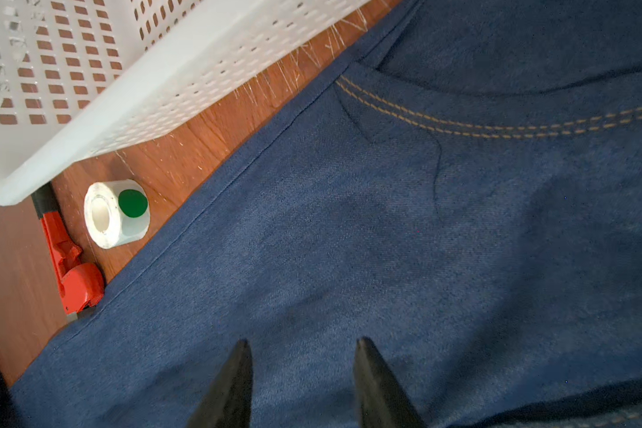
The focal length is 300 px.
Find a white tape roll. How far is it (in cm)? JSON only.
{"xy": [115, 200], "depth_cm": 24.2}
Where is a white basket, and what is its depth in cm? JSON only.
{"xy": [62, 9], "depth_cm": 21.6}
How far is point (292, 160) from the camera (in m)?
0.19
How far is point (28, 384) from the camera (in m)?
0.42
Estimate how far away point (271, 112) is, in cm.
19.6
